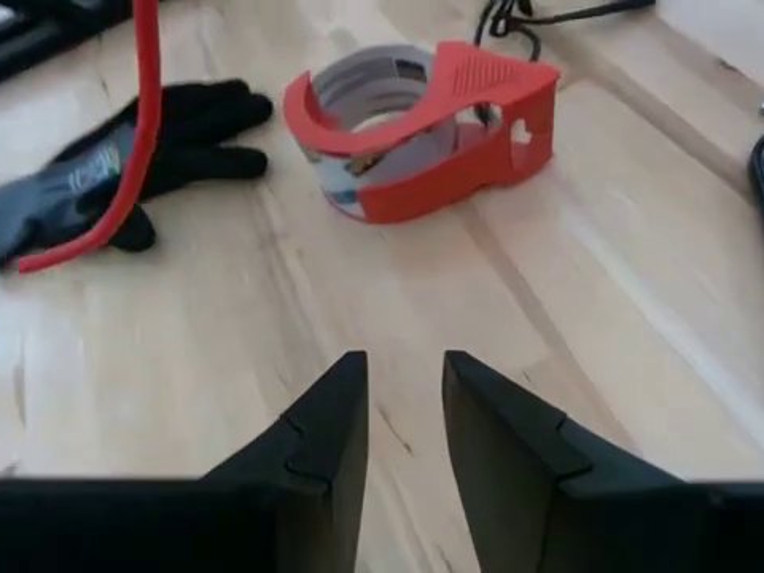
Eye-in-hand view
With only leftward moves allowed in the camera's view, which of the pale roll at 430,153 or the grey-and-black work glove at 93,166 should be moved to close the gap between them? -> the pale roll
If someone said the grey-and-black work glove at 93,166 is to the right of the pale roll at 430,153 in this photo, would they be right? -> no
